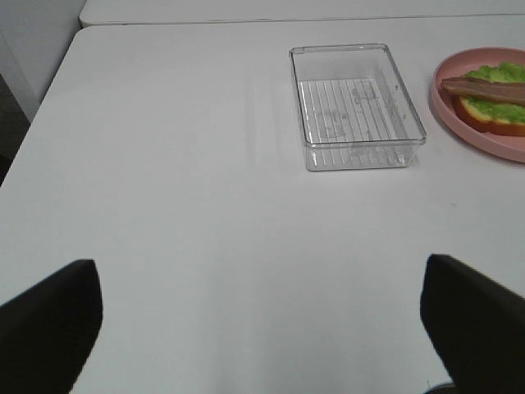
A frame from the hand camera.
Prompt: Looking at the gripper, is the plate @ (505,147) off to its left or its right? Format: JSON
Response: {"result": "right"}

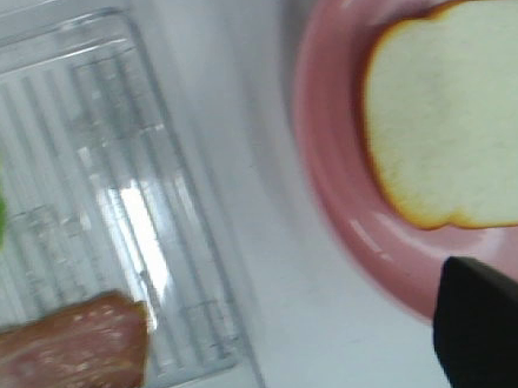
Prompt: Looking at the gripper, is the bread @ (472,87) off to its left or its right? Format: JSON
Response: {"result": "right"}

